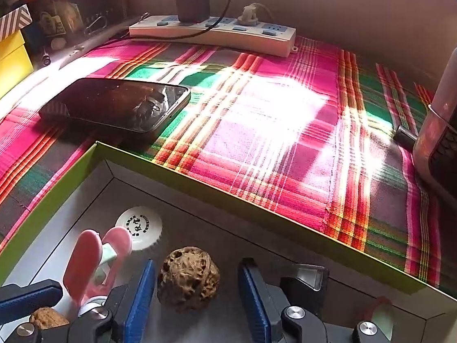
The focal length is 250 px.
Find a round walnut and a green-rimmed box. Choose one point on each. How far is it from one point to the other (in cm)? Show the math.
Round walnut: pixel (188, 278), depth ≈ 10.6 cm
Green-rimmed box: pixel (130, 161), depth ≈ 14.2 cm
Gap across the image ≈ 6.7 cm
Depth gap = 14.2 − 10.6 = 3.6 cm
Total distance = √(gap across the image² + depth gap²) = √(6.7² + 3.6²) = 7.6 cm
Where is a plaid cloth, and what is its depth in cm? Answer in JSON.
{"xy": [278, 112], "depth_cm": 20.5}
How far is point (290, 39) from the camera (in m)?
0.258
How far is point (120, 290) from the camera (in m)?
0.094
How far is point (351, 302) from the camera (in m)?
0.111
